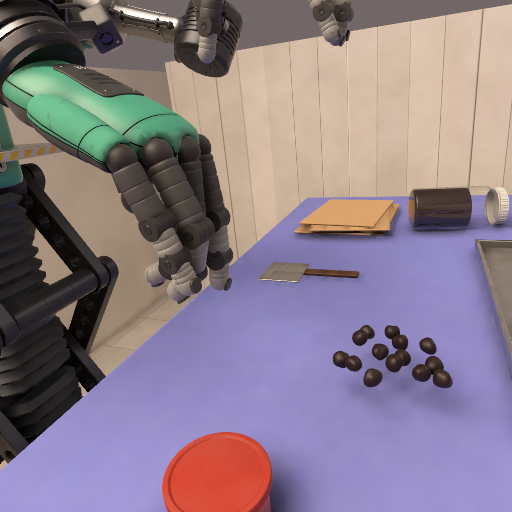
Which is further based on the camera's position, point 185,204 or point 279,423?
point 279,423

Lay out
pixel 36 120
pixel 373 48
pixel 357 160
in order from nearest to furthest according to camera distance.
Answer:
pixel 36 120 < pixel 373 48 < pixel 357 160

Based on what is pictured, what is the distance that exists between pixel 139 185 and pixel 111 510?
346 mm

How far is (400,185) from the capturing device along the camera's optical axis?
1888mm

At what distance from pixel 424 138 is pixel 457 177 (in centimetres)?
22.6

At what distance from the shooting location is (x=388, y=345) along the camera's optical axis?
1.950 ft

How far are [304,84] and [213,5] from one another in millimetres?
1666

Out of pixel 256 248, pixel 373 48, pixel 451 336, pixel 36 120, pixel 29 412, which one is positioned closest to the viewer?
pixel 36 120

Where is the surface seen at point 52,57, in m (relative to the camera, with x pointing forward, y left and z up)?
(0.229, 0.115, 0.112)

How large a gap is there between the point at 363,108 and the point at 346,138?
14.9 centimetres

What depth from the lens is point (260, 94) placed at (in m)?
1.978

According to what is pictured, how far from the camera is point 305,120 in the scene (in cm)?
194.2

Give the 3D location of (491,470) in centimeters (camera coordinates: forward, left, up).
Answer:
(38.6, -22.5, -20.5)

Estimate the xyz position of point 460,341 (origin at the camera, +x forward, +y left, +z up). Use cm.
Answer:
(58.6, -29.6, -12.4)

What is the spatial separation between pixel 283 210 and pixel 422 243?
1224 mm

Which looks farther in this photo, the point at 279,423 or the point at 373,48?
the point at 373,48

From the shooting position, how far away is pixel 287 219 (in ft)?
4.254

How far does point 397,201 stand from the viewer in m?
1.370

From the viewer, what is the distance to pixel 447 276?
79.0 cm

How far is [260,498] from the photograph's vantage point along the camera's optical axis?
0.322 meters

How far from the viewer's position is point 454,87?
1672 millimetres

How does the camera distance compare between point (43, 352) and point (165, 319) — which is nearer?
point (43, 352)

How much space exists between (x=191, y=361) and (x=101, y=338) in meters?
1.698
